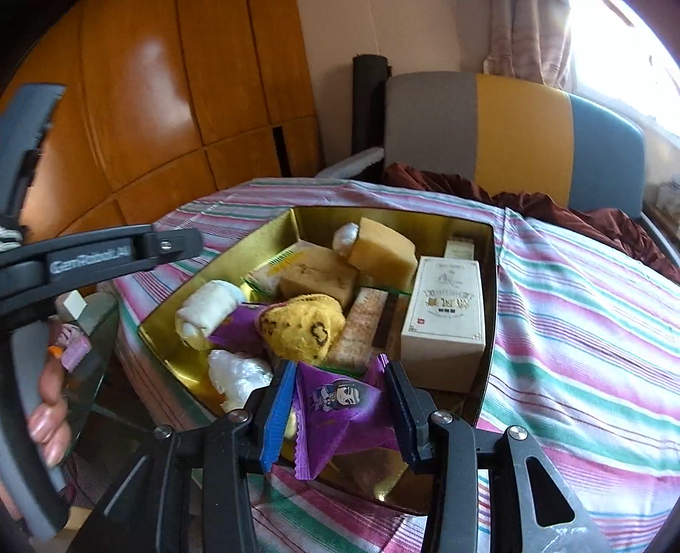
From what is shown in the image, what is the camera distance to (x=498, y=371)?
0.564 feet

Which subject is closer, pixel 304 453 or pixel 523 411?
pixel 304 453

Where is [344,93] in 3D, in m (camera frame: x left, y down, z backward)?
(-0.030, -1.083, -1.075)

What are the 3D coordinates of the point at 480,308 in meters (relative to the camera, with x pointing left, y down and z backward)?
(-0.093, 0.007, -0.153)

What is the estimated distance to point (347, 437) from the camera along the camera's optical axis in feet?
0.322

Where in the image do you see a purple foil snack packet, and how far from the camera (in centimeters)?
(340, 409), 9.9 centimeters

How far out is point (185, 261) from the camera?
0.401 meters

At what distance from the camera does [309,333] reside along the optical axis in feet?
0.546

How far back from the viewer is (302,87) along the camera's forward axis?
3.438ft

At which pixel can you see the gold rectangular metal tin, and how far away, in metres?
[490,272], 0.193 metres

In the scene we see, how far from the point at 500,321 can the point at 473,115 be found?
88.5 cm

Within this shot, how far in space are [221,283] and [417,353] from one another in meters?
0.200

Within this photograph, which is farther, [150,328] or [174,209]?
[174,209]

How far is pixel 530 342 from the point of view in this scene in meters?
0.180

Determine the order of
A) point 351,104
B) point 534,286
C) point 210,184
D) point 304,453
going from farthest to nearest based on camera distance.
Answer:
point 351,104, point 210,184, point 534,286, point 304,453

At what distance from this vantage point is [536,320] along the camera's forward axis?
8.08 inches

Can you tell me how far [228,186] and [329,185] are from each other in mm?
590

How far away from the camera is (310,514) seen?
117 millimetres

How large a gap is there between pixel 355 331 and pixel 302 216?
23.5 cm
